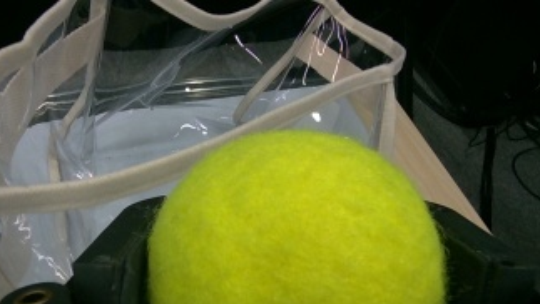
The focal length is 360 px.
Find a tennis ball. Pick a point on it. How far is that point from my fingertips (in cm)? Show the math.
Where the fingertips would meet: pixel (283, 221), depth ≈ 11.2 cm
Tennis ball: pixel (296, 248), depth ≈ 6.2 cm
Ahead = object depth - fingertip depth = 6.2 - 11.2 = -5.0 cm
Right of the fingertips ≈ -0.2 cm
Down from the fingertips ≈ 0.2 cm
Straight-line distance = √(ahead² + right² + down²) = √((-5.0)² + (-0.2)² + 0.2²) = 5.0 cm
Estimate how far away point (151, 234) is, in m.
0.079
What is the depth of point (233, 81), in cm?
39.5
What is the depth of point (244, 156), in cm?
7.5
